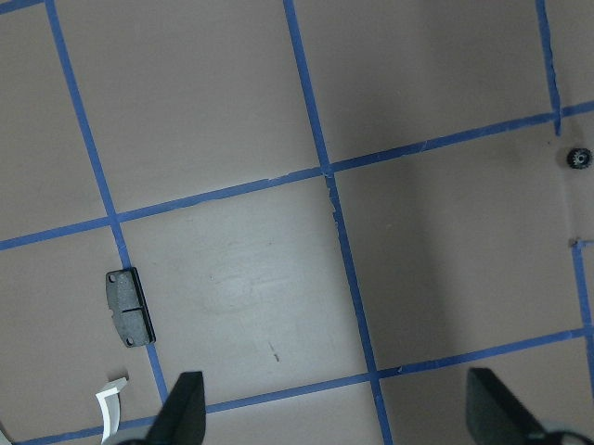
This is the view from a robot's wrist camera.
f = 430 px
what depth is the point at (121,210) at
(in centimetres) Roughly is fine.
around 47 centimeters

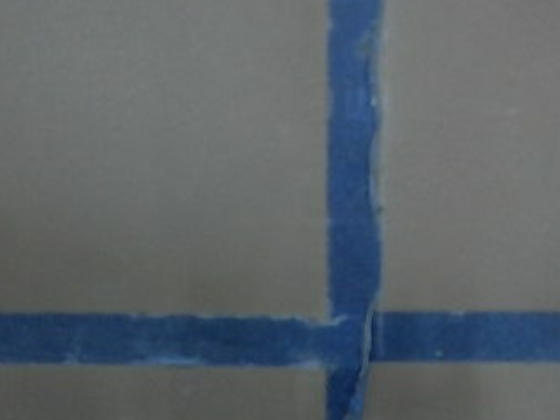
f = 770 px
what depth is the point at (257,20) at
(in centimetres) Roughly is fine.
around 14 centimeters

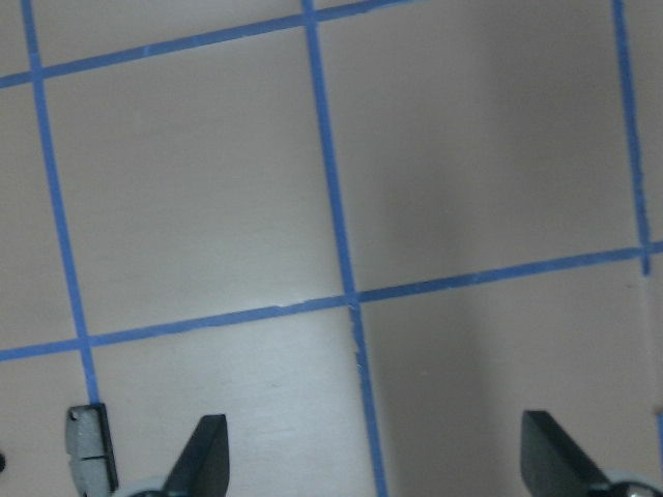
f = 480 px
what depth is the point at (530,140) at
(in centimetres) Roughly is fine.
around 39 centimeters

